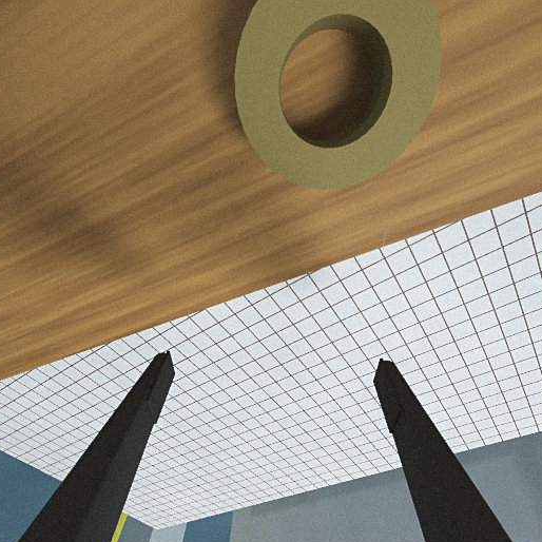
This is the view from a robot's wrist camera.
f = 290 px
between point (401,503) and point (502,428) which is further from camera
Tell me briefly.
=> Of the pair point (401,503) and point (502,428), the one farther out is point (401,503).
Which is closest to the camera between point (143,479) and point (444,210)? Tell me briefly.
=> Of point (444,210) and point (143,479), the one nearer the lens is point (444,210).
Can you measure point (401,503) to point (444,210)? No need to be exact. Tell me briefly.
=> Point (444,210) lies at a distance from point (401,503) of about 34 centimetres.
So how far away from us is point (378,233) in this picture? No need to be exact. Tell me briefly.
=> Point (378,233) has a depth from the camera of 13 centimetres.
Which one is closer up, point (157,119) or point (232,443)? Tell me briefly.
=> Point (157,119) and point (232,443) differ in depth, and the closer of them is point (157,119).
